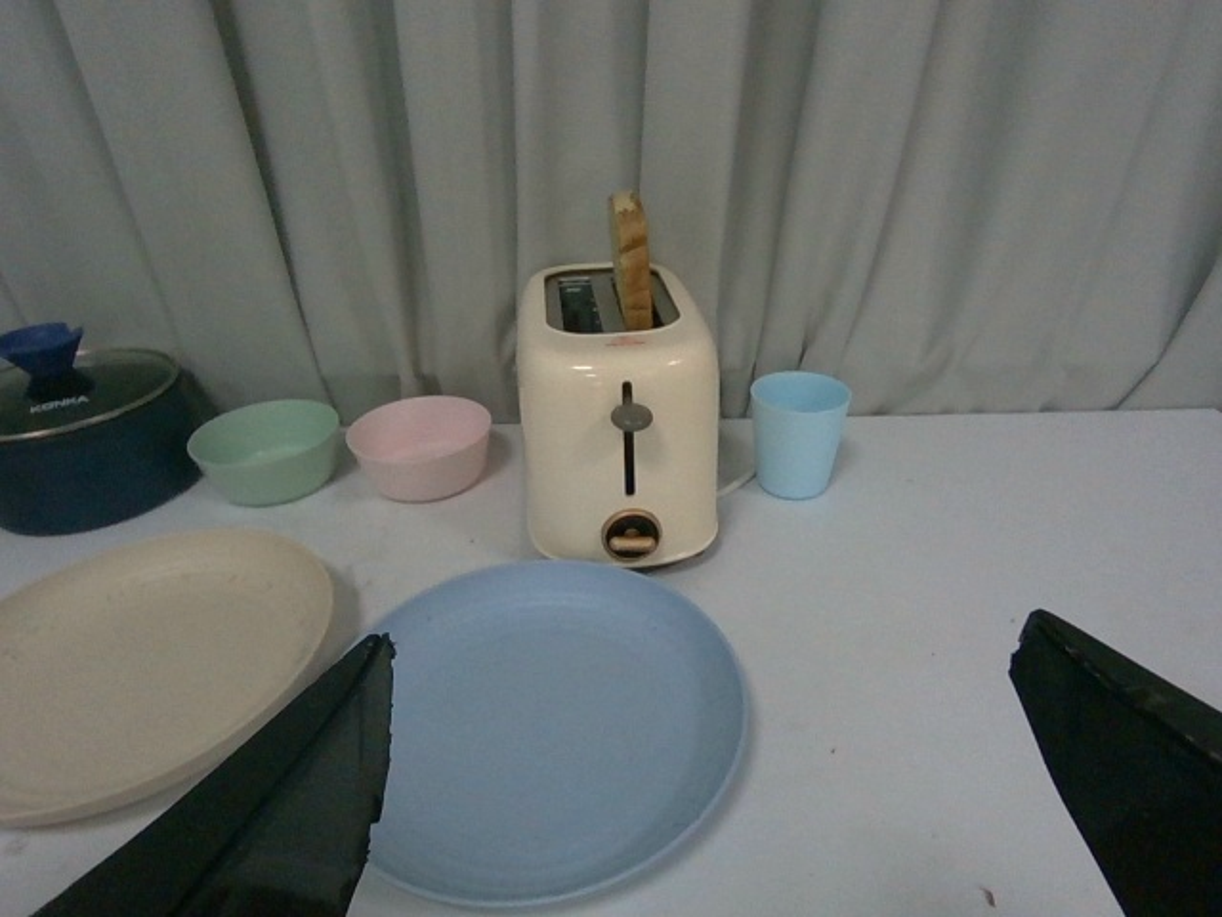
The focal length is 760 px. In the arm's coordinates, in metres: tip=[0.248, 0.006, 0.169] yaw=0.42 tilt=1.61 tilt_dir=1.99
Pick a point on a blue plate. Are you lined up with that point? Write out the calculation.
Blue plate: at (545, 726)
Spot straight below the gripper: below the image
Gap right in the image ≈ -0.053 m
Gap up in the image ≈ 0.226 m
Image right, in the arm's axes = (cos(yaw), sin(yaw)) = (cos(0.42), sin(0.42)) = (0.913, 0.408)
Image up, in the arm's axes = (-sin(yaw), cos(yaw)) = (-0.408, 0.913)
Move = gap right × image right + gap up × image up = -0.053 × (0.913, 0.408) + 0.226 × (-0.408, 0.913) = (-0.141, 0.185) m
New position = tip + move = (0.248, 0.006) + (-0.141, 0.185) = (0.107, 0.191) m
Length of the move = √((-0.141)² + 0.185²) = 0.233 m
Lined up (within 0.02 m)? 0.233 ≥ 0.02, so no
